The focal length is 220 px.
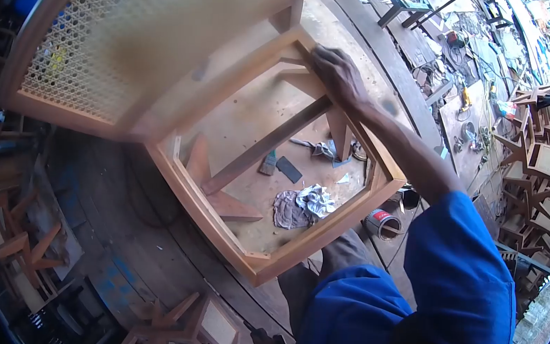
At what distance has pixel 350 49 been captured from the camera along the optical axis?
863mm

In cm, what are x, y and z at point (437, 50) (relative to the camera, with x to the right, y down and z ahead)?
(155.3, -117.4, 139.4)

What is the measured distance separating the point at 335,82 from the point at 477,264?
0.388m

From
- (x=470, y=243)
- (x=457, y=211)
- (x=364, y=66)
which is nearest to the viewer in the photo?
(x=470, y=243)

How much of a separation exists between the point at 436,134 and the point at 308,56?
1.437m

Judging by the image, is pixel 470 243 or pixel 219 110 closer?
pixel 470 243

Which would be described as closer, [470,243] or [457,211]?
[470,243]

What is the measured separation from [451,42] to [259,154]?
2.354 m

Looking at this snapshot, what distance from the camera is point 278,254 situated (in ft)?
1.675

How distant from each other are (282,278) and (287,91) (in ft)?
2.706

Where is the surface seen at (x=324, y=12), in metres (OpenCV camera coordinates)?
(0.232, -0.792, 0.836)

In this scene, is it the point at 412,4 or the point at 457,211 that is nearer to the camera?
the point at 457,211

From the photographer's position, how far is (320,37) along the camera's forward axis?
33.87 inches

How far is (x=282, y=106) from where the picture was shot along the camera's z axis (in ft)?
2.988

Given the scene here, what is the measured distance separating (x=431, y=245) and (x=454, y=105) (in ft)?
6.727

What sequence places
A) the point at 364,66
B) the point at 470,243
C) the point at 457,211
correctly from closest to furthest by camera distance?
the point at 470,243 < the point at 457,211 < the point at 364,66

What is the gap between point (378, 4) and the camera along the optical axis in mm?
1313

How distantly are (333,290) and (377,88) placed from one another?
874 mm

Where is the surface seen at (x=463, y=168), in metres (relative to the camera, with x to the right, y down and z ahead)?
(1.805, -0.011, 1.495)

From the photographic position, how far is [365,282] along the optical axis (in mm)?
473

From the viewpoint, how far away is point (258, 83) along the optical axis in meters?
0.901

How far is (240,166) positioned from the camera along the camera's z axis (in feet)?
1.895

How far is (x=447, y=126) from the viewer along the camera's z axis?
1.429 metres
